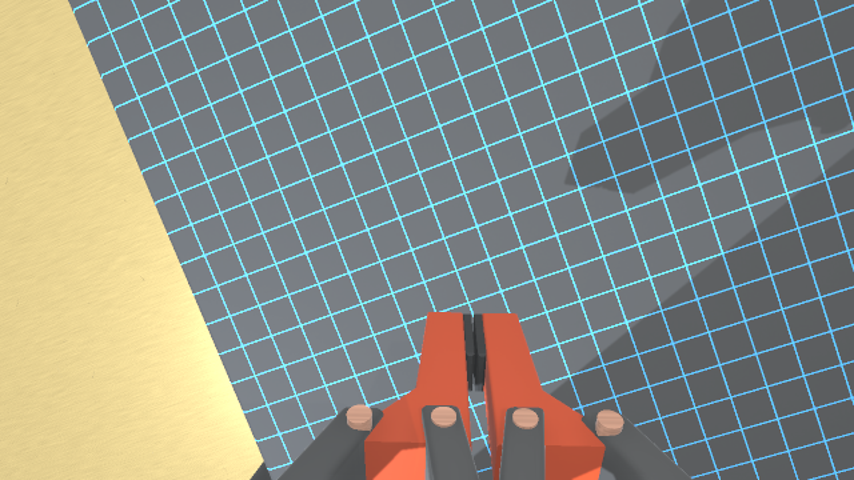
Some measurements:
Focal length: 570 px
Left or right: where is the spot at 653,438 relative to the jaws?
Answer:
Right.
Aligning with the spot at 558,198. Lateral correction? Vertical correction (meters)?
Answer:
0.027 m to the right; 0.016 m up.
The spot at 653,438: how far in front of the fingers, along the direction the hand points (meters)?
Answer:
0.016 m.
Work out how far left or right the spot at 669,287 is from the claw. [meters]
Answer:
0.060 m to the right.
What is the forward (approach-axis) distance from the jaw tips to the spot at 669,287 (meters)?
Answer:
0.032 m.
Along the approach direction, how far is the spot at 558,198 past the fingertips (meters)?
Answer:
0.044 m.
